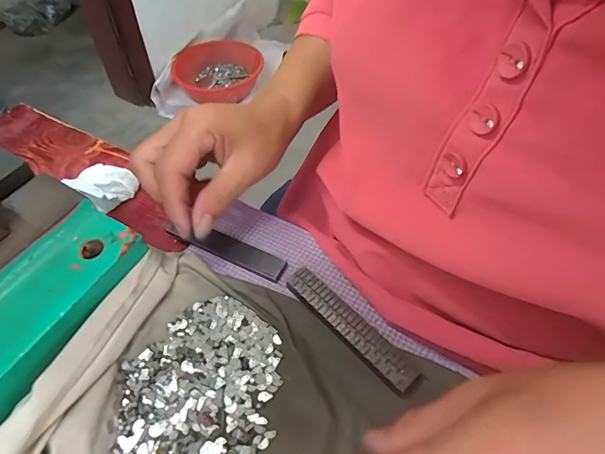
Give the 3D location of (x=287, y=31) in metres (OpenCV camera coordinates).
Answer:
(-0.088, -1.118, 2.237)

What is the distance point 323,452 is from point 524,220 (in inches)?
6.10

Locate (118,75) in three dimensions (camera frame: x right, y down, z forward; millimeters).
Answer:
(-752, -616, 1557)

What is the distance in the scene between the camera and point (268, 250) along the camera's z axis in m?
0.307

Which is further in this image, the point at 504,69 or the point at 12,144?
the point at 12,144

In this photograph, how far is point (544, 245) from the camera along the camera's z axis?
0.170m

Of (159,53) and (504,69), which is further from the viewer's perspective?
(159,53)

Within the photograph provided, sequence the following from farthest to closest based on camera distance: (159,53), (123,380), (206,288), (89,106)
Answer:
(89,106), (159,53), (206,288), (123,380)

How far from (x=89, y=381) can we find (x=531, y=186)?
9.44 inches

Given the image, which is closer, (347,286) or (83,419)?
(83,419)

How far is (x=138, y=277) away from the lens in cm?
25.3

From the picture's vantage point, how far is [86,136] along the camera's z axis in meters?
0.399

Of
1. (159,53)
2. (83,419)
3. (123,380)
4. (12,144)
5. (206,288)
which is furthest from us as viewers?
(159,53)

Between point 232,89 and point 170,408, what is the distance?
1605mm

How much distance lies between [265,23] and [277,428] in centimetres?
233.1

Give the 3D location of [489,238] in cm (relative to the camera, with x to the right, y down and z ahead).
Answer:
(8.6, 0.5, 19.2)

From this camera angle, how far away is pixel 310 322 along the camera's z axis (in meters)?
0.267

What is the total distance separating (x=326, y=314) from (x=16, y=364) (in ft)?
0.578

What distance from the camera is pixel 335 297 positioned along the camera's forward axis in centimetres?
27.2

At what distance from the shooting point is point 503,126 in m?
0.161

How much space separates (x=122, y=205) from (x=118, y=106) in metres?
1.611

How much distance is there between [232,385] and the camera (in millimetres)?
239

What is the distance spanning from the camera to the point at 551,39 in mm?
137
